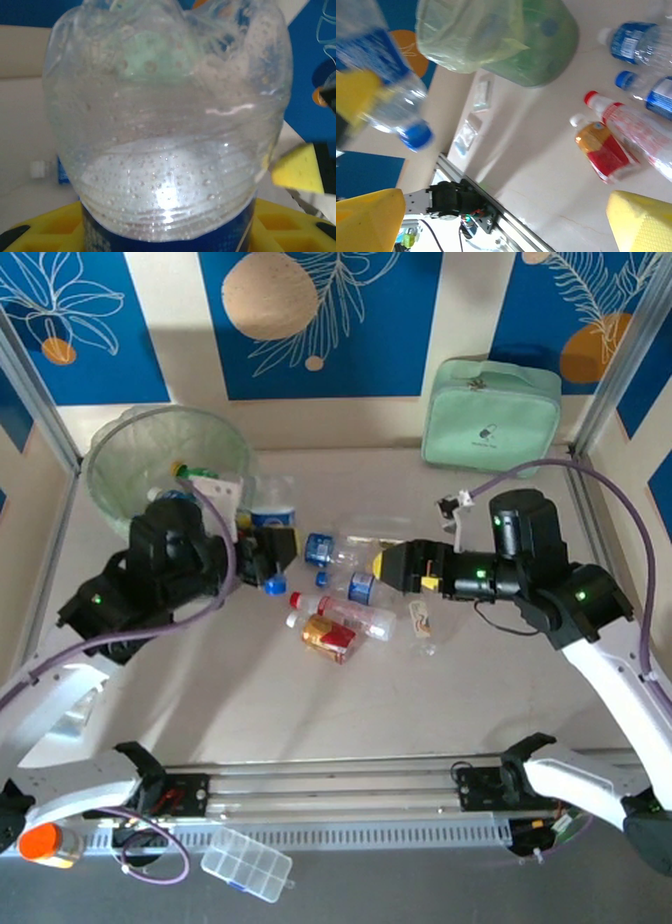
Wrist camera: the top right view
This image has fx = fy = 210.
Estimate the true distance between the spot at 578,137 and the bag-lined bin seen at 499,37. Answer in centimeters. 21.8 centimeters.
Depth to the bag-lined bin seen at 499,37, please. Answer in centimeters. 34.1 centimeters.
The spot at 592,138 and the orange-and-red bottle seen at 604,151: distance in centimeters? 2.8 centimeters.
